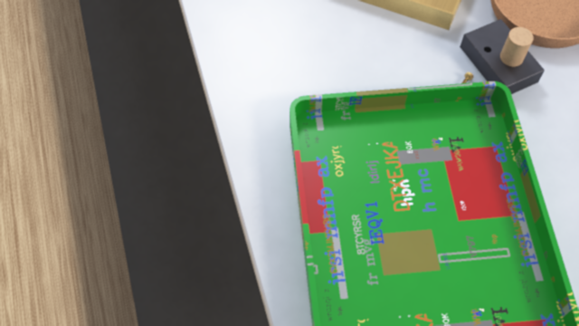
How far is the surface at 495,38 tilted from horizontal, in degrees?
0 degrees
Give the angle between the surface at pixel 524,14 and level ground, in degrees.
0 degrees
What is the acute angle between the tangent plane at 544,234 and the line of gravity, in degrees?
1 degree
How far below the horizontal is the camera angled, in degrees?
60 degrees
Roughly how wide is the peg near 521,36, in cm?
2.5 cm
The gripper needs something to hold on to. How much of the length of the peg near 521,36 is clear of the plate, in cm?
3.4 cm
